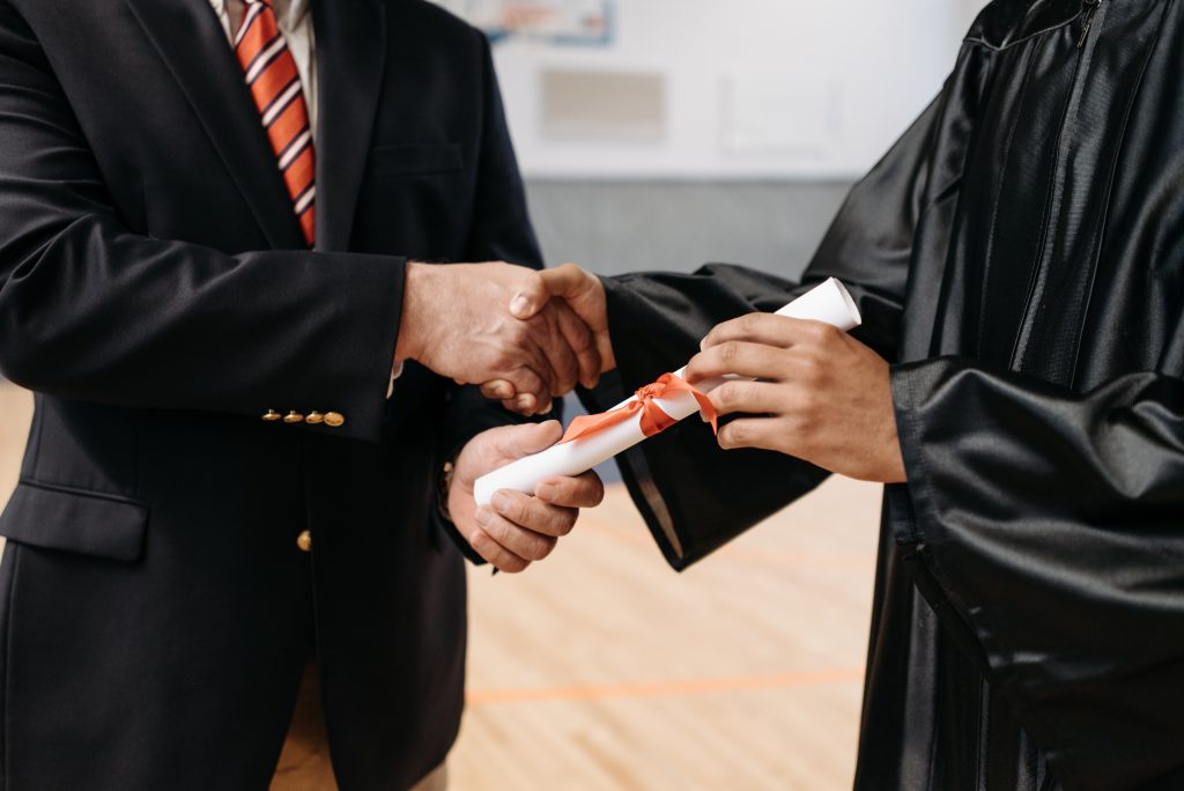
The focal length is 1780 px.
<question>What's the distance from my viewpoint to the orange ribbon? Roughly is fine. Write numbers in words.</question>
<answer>One hundred sixteen centimetres.</answer>
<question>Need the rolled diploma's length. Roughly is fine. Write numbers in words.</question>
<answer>Twenty-nine centimetres.</answer>
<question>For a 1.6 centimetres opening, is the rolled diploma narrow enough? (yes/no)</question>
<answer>No.</answer>
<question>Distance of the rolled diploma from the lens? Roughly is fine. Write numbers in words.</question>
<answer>One hundred sixteen centimetres.</answer>
